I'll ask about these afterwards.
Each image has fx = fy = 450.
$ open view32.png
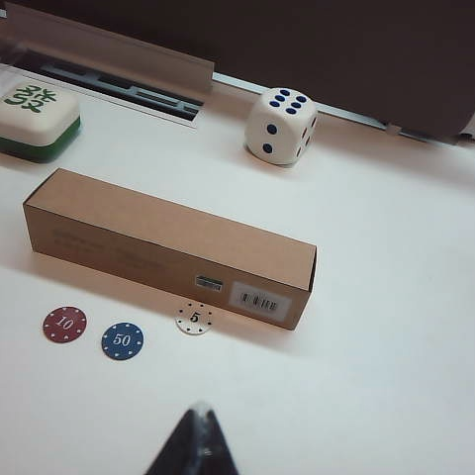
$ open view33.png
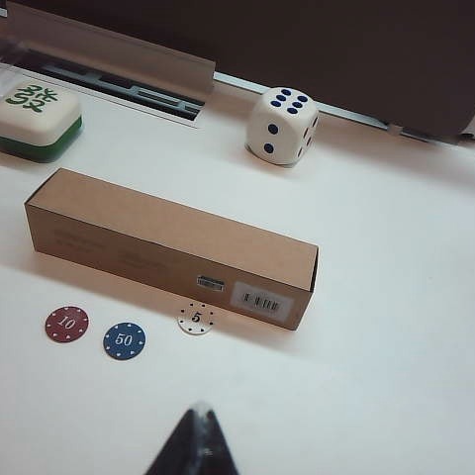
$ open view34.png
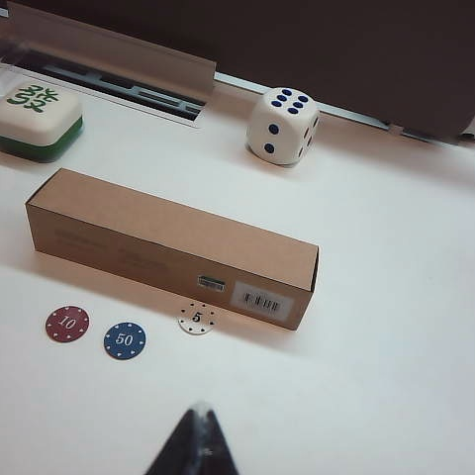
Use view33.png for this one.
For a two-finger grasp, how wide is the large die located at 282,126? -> 9.8 centimeters
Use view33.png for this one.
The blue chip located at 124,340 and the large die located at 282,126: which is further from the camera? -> The large die
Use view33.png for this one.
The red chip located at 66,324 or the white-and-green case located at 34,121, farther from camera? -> The white-and-green case
